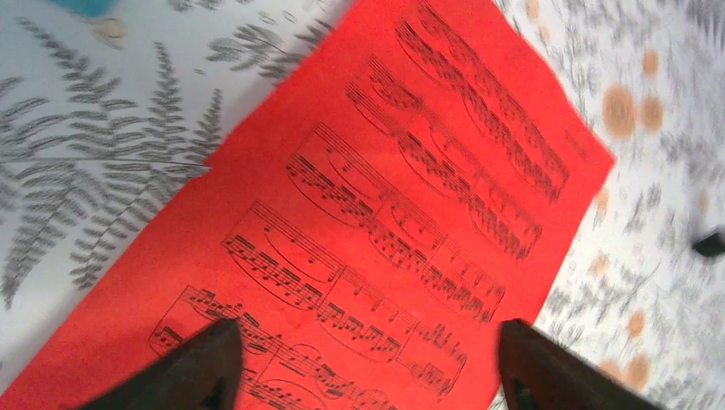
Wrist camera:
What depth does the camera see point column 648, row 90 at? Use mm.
285 mm
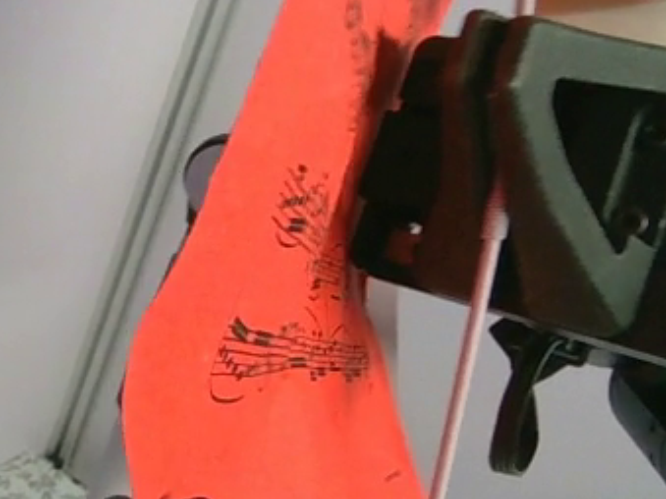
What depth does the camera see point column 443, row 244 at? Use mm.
190 mm
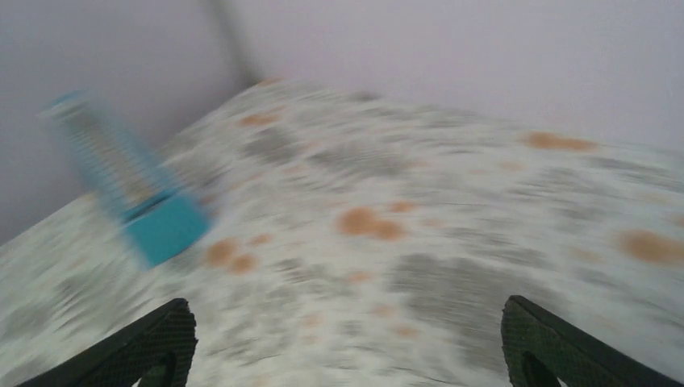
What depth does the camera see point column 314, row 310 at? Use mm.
340 mm
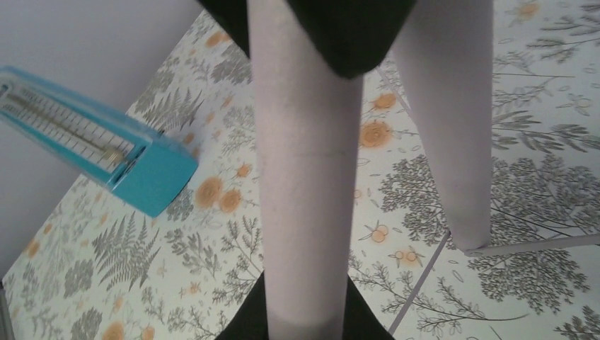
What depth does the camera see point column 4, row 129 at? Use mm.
512 mm
